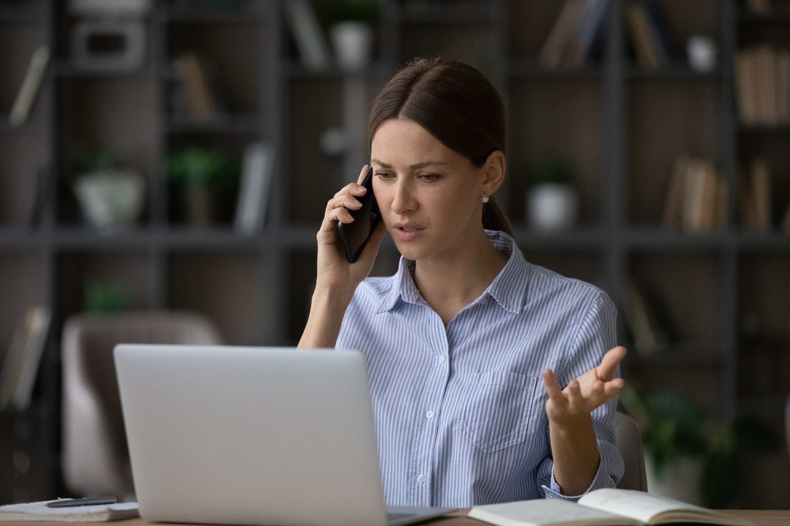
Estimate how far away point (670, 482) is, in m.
5.68
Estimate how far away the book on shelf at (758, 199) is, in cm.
691.8
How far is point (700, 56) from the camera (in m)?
6.88
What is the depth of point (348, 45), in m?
6.98
